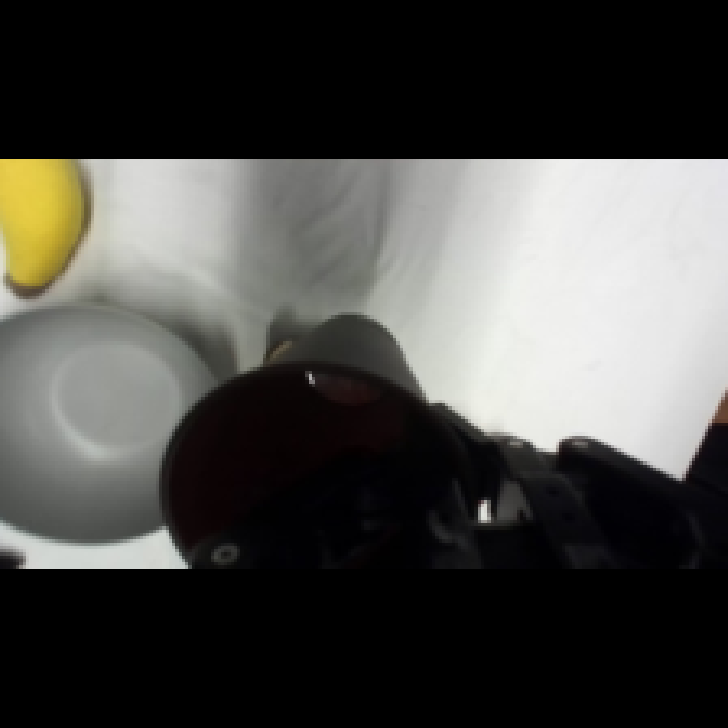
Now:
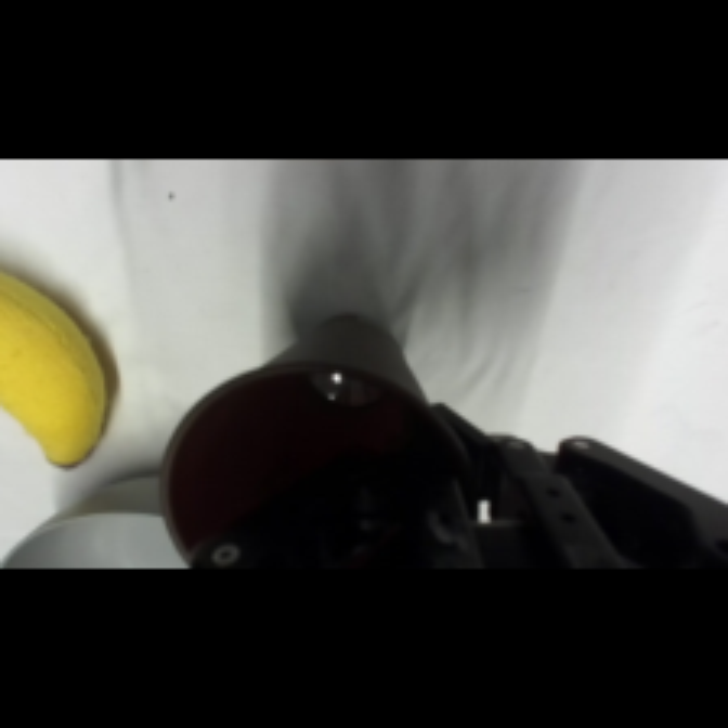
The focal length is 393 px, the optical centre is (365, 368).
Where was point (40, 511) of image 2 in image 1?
out of view
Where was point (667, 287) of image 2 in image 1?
[508, 226]
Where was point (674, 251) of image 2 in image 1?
[512, 202]
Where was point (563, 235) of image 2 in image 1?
[448, 175]
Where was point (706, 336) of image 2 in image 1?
[530, 266]
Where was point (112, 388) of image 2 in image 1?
[82, 226]
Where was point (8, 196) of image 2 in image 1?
out of view
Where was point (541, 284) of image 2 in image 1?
[432, 206]
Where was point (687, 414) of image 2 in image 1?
[518, 324]
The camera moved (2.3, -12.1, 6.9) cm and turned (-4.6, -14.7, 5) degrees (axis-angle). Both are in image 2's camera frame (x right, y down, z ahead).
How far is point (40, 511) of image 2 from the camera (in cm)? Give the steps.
In image 1: out of view, so can't triangulate
Depth by eye ≈ 27.4 cm
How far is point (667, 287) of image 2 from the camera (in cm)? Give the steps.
In image 1: (508, 226)
Lens distortion: small
With the camera's turn undone = (508, 226) rotated by (4.6, 14.7, -5) degrees = (628, 147)
Parallax in y = 147 − 287 = -140 px
Pixels from centre = 147 − 368 = -221 px
Depth = (focal length × move down − pixels from centre × move ahead) ÷ parallax = (393 × (-12.1) − (-221) × 6.9) ÷ (-140) = (-4755.3 − (-1524.9)) ÷ (-140) = -3230.4 ÷ (-140) = 23.1 cm
